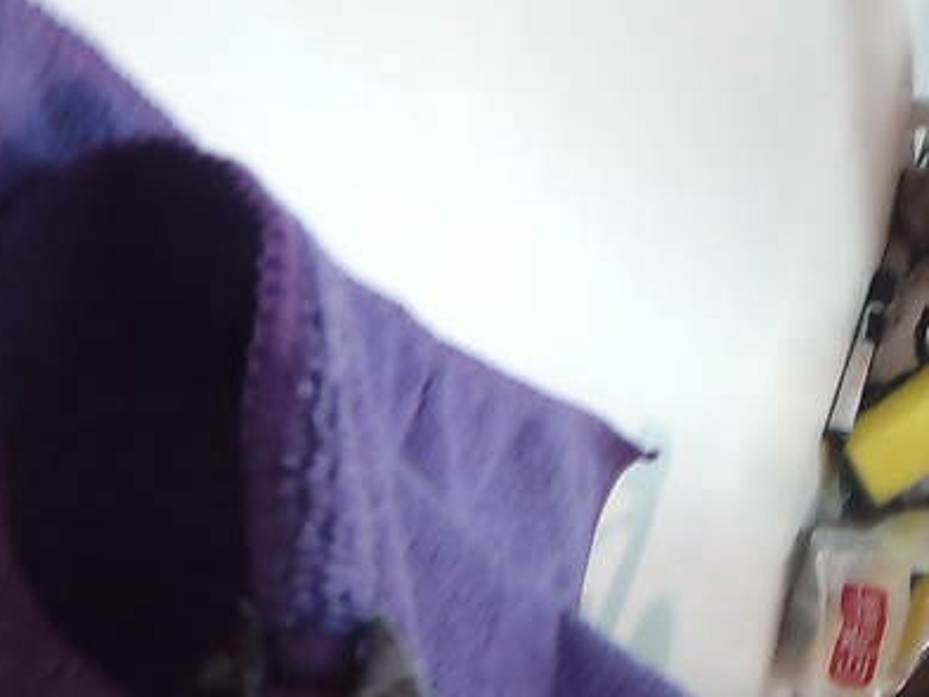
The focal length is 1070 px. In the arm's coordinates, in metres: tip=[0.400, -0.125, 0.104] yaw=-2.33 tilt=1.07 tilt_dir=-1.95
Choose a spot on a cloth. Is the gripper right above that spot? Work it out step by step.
Cloth: pixel (46, 412)
Going straight down, the gripper lands at: (295, 649)
Error right in the image ≈ 0.019 m (measured parallel to the ground, though from here the point appears left of the landing spot)
Error up in the image ≈ 0.006 m
Image right, in the arm's axes = (cos(yaw), sin(yaw)) = (cos(-2.33), sin(-2.33)) = (-0.688, -0.725)
Image up, in the arm's axes = (-sin(yaw), cos(yaw)) = (0.725, -0.688)
Move = error right × image right + error up × image up = 0.019 × (-0.688, -0.725) + 0.006 × (0.725, -0.688) = (-0.009, -0.018) m
Goal = tip + move = (0.400, -0.125) + (-0.009, -0.018) = (0.391, -0.143) m
Length of the move = √((-0.009)² + (-0.018)²) = 0.02012 m
Lined up (within 0.02 m)? 0.02012 ≥ 0.02, so no
